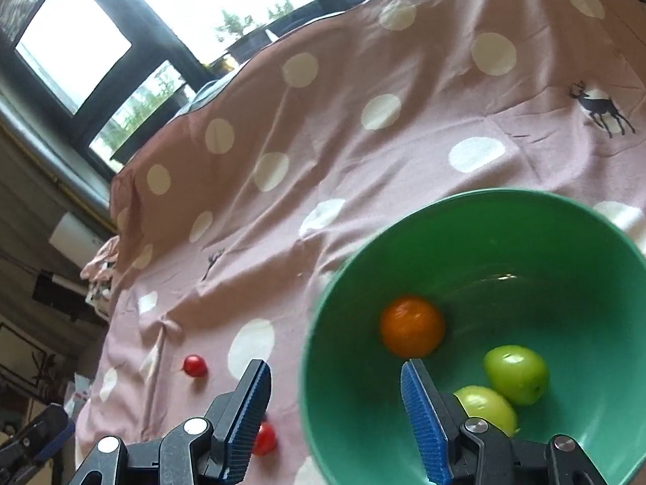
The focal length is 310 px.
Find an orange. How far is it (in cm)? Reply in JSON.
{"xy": [412, 325], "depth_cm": 20.4}
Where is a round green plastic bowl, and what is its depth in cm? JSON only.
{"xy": [533, 270], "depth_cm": 19.1}
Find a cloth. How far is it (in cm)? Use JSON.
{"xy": [431, 91], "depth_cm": 37.9}
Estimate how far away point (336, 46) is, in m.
0.42
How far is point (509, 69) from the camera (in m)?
0.31
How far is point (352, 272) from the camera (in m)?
0.21
